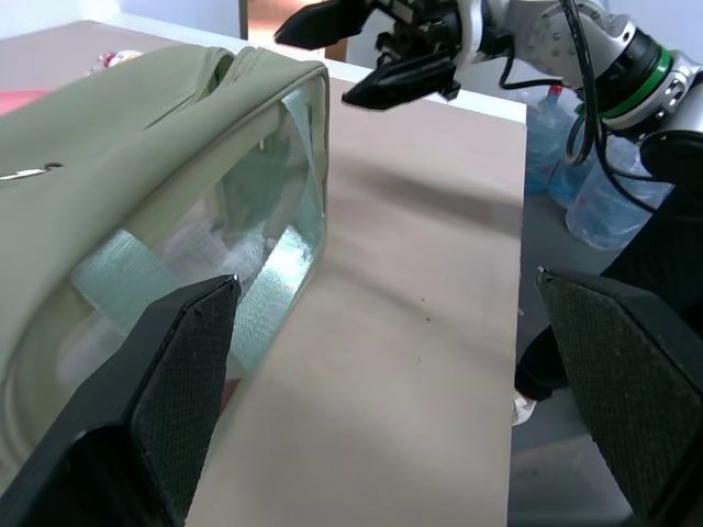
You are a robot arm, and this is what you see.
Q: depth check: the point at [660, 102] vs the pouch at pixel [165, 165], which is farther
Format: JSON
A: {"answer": "point at [660, 102]"}
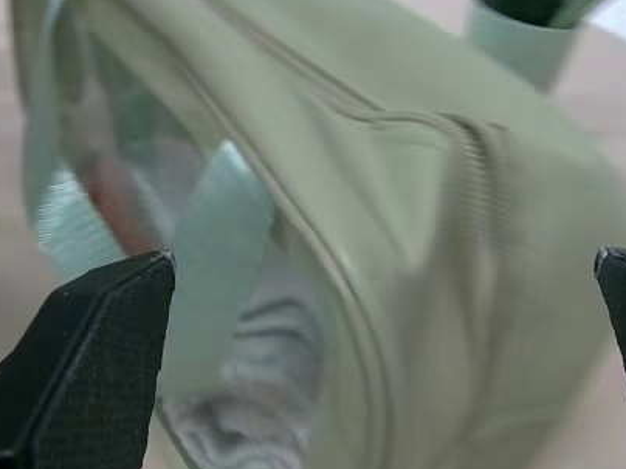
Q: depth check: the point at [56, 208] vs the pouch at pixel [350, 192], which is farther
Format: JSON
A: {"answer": "point at [56, 208]"}
